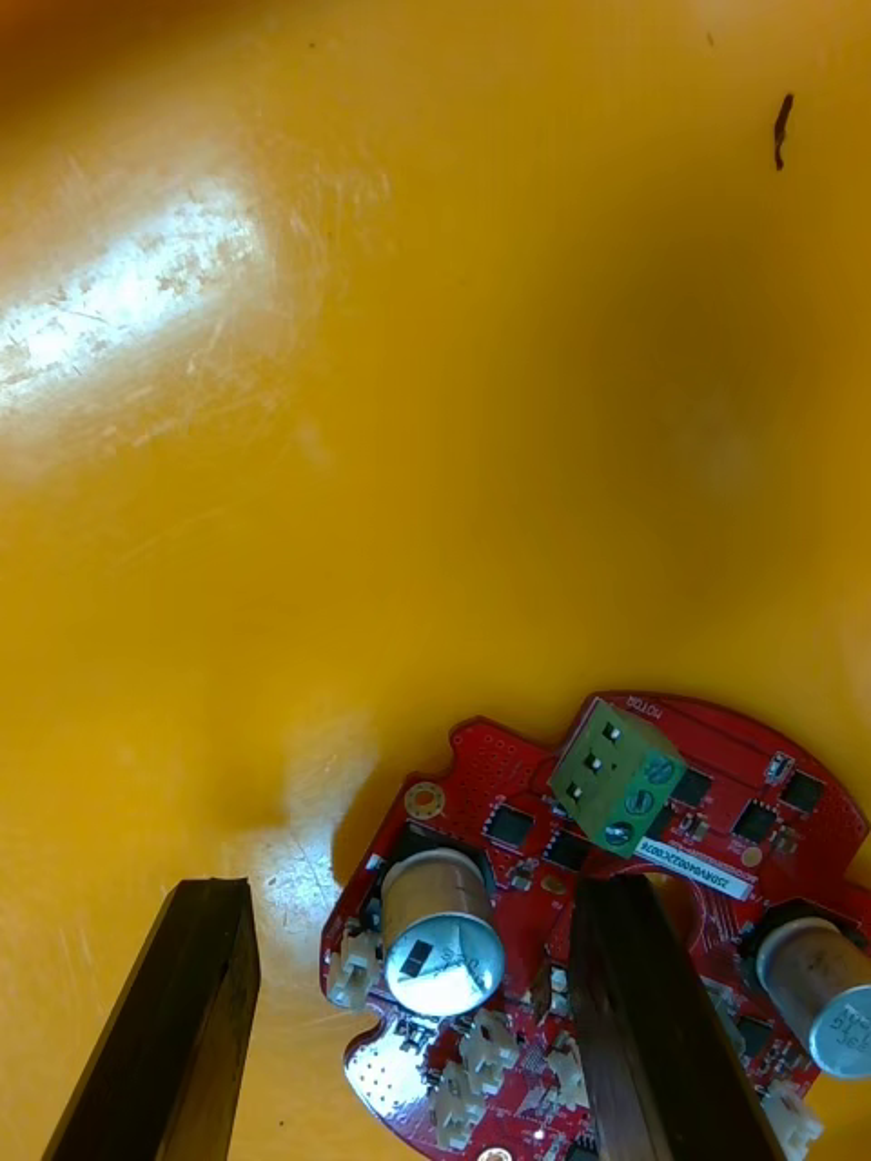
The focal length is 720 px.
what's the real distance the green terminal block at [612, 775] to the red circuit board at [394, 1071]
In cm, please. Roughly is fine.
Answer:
6
